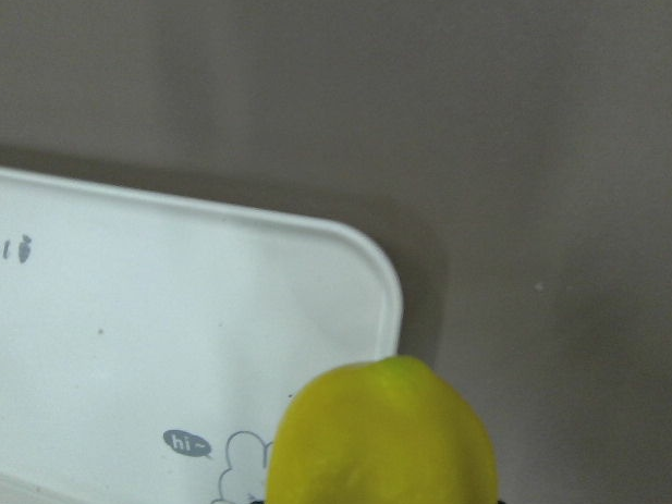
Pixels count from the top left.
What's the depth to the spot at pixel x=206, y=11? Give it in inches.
7.8 in.
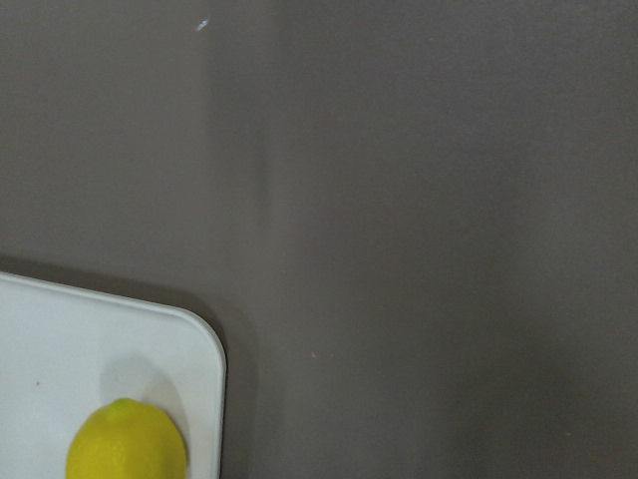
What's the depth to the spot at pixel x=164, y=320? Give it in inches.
11.7 in.
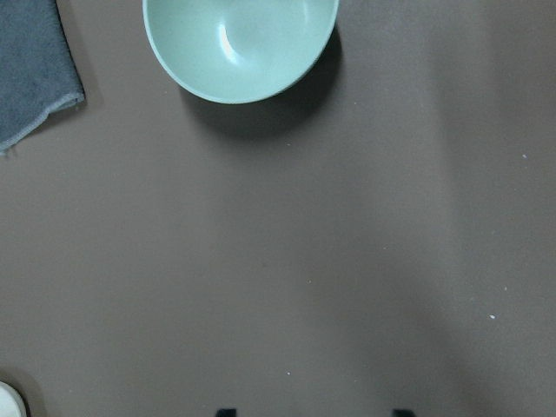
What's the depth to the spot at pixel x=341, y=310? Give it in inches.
12.7 in.
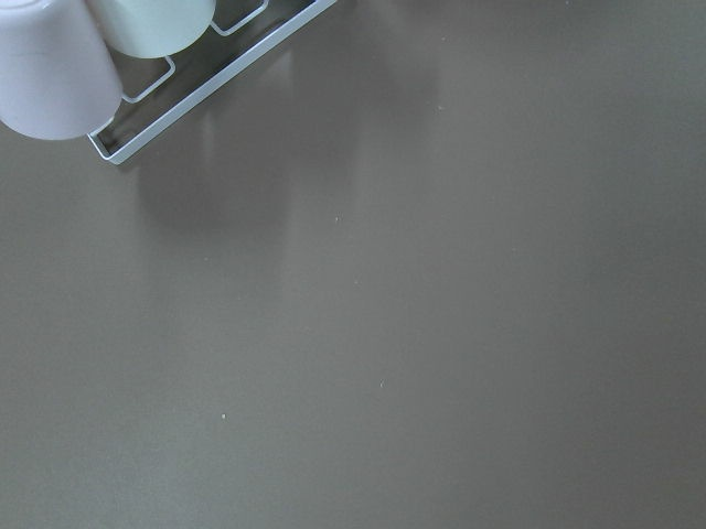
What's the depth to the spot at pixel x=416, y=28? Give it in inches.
15.0 in.
